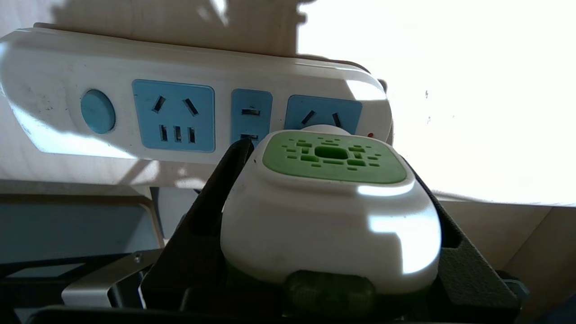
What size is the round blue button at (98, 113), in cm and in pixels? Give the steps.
Actual span: about 2.2 cm
Edges: (87, 91), (108, 132)
Apparent span = sqrt((108 - 87)^2 + (132 - 91)^2) = 46 px
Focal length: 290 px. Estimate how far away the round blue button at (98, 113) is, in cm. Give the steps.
Depth = focal length * actual span / apparent span = 290 * 2.2 / 46 = 13.9 cm
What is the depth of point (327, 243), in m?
0.067
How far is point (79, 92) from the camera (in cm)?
14.1
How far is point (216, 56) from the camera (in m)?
0.141
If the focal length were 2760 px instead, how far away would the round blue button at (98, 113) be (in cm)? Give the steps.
Depth = focal length * actual span / apparent span = 2760 * 2.2 / 46 = 132.0 cm
